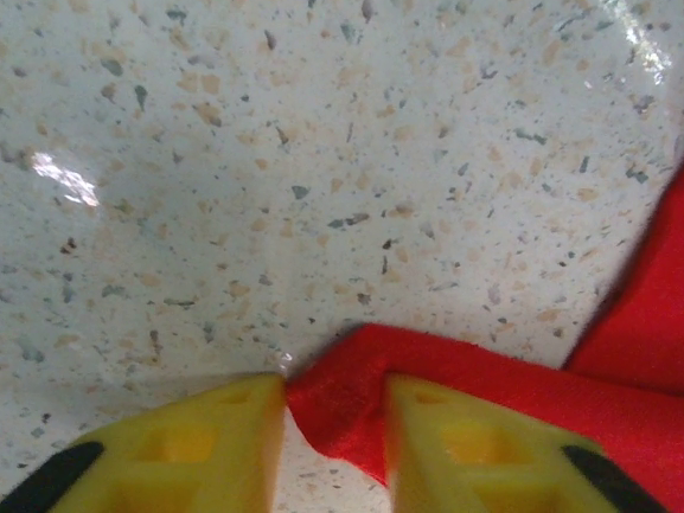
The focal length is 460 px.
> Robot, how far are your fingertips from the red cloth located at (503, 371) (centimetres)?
3.5
